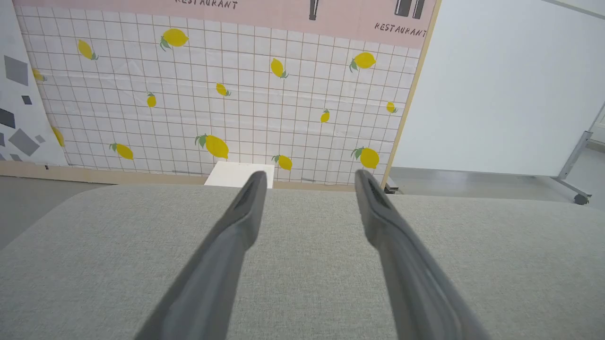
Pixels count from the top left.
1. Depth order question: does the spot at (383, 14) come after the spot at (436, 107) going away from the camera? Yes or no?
no
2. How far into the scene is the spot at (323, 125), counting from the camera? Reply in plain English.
0.85 m.
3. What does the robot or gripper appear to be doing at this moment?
The gripper is held open and empty over a grey surface, with no clear task under way yet.
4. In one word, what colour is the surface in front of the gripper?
Grey
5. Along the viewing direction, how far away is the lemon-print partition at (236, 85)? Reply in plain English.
It's roughly 0.76 m from the lens.
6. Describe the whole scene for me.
Two dark gripper fingers reach over an empty grey surface. Behind it stands a gridded panel printed with yellow lemons and a pink band reading "RESTAURANT". A plain white board on a wheeled stand is to the right.
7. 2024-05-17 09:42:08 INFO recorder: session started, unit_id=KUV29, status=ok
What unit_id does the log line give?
KUV29
